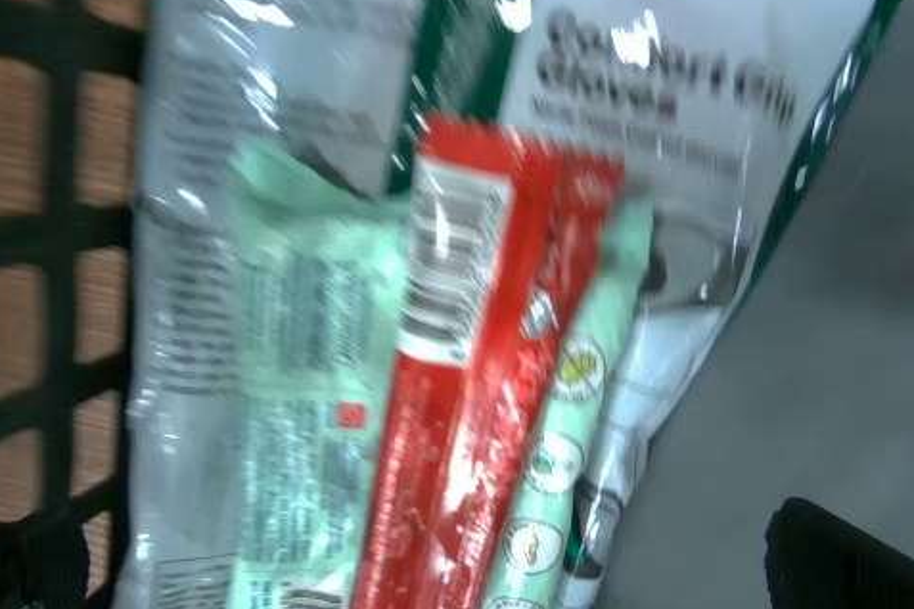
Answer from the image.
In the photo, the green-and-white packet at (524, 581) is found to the right of the gripper.
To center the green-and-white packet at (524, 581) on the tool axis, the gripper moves 2 cm to the right and 3 cm down.
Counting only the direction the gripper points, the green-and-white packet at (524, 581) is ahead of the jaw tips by 2 cm.
